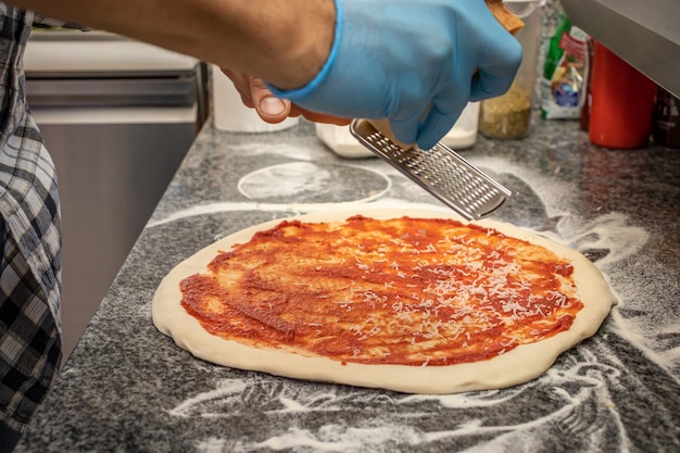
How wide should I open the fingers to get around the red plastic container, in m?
0.081 meters.
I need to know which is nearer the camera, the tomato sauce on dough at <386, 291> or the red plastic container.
The tomato sauce on dough.
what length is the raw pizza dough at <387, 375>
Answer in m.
0.370 meters.
